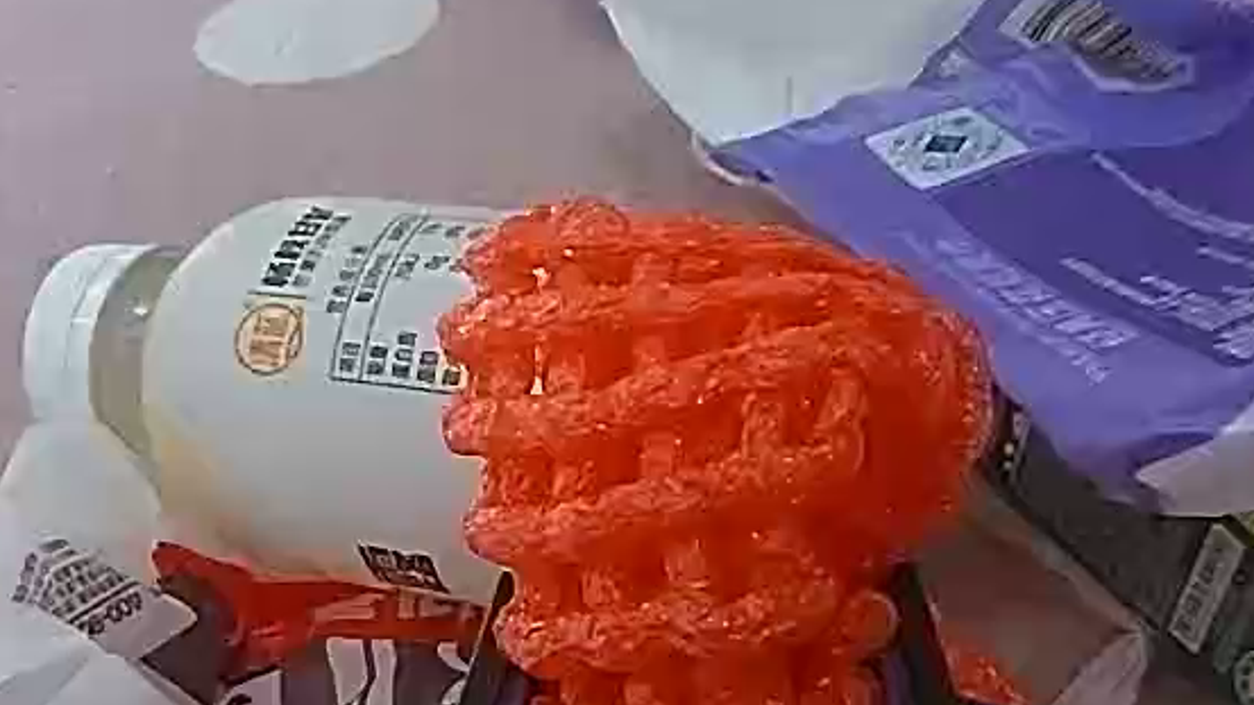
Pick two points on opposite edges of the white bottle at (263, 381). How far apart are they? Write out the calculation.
True size ≈ 5.5 cm
Edge pixels: (263, 207), (263, 565)
Size in pixels = 565 - 207 = 358 px
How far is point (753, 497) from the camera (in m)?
0.102
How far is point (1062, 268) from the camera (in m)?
0.180
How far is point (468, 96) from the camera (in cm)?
35.1
